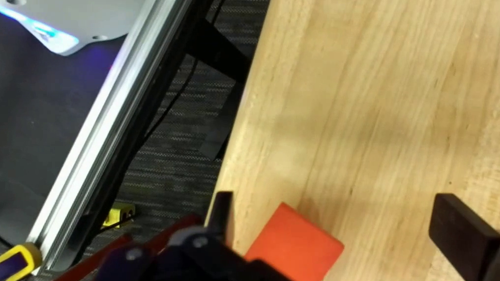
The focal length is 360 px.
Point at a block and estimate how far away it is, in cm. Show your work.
Pixel: (295, 246)
Edges: (262, 229), (326, 273)
Apparent span = sqrt((326 - 262)^2 + (273 - 229)^2) = 78 px
Real span: about 3.7 cm
Distance from the camera = focal length * real span / apparent span = 360 * 3.7 / 78 = 17.1 cm
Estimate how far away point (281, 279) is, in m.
0.090
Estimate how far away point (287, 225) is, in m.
0.174
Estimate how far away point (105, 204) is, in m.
0.392
